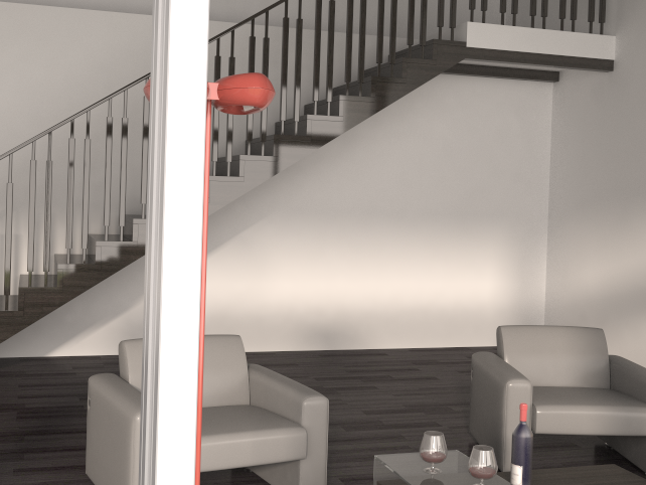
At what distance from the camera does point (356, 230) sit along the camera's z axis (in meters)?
8.50

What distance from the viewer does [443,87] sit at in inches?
342

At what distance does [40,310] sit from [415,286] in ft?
11.9

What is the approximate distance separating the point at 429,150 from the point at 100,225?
321 cm

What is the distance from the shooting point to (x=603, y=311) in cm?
826

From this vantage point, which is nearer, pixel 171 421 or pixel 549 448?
pixel 171 421

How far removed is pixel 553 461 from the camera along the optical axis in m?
5.14

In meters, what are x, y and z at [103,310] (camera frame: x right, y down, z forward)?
(-1.92, 0.59, 7.81)

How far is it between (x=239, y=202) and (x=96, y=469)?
412 cm

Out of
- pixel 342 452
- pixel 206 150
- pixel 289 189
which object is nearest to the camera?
pixel 206 150

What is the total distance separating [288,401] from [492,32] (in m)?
4.61

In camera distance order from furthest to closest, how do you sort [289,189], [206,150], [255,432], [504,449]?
[289,189], [504,449], [255,432], [206,150]

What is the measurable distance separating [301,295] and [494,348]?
205cm

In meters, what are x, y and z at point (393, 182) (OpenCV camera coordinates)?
(0.68, -0.58, 8.59)

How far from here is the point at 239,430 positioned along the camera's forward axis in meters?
3.98

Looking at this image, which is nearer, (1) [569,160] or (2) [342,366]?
(2) [342,366]

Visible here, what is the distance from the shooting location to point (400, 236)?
8.65m

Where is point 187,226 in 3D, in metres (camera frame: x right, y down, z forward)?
(-0.19, -0.02, 1.23)

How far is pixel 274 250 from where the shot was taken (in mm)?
8253

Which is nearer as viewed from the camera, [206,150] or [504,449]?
[206,150]

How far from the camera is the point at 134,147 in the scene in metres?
7.80

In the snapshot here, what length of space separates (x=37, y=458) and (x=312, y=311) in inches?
153

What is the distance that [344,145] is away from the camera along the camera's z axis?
27.6 feet
